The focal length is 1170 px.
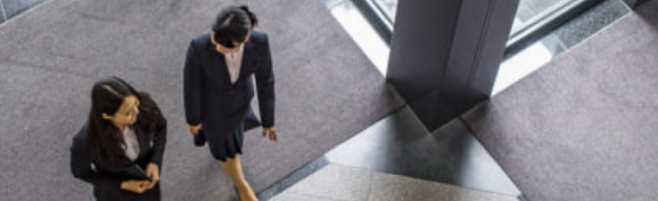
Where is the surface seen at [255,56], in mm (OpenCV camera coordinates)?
(-336, -202, 5350)

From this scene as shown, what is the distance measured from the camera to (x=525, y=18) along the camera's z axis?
23.1 feet

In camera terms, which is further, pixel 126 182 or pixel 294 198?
pixel 294 198

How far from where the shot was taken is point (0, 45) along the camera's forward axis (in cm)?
690

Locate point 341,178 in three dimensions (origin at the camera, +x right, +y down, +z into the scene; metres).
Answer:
(0.07, 0.43, 6.43)

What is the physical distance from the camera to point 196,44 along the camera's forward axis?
5299 mm

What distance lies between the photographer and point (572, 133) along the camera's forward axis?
22.0 ft

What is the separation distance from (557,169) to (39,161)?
286cm

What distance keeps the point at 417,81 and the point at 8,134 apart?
2309mm

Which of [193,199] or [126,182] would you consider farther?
[193,199]

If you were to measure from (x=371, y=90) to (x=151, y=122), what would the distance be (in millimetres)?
2024

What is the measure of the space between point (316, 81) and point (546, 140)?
4.42ft

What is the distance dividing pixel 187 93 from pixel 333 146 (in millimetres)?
1316

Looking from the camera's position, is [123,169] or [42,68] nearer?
[123,169]

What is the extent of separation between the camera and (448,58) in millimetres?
6139

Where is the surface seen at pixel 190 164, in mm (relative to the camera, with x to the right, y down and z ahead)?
(-764, 356, 6442)

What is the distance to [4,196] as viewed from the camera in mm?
6265

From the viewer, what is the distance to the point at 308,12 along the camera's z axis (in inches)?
281

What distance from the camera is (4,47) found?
22.6 ft

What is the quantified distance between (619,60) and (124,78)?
9.54 ft

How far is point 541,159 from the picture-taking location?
6.60 m
